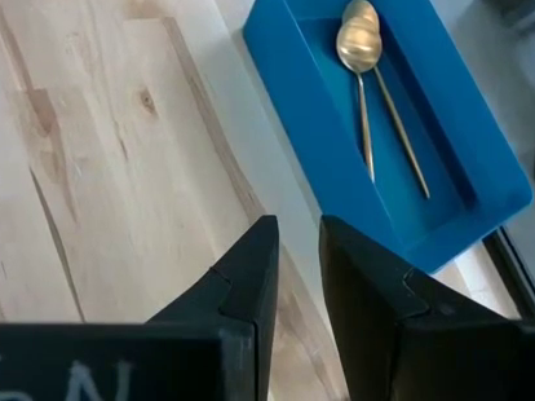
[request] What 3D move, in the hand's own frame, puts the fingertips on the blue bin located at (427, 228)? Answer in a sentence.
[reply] In gripper coordinates, the offset from the fingertips to the blue bin located at (427, 228) is 136 millimetres to the right, 134 millimetres down and 244 millimetres forward.
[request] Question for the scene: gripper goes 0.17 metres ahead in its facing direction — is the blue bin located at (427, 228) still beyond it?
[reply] Yes
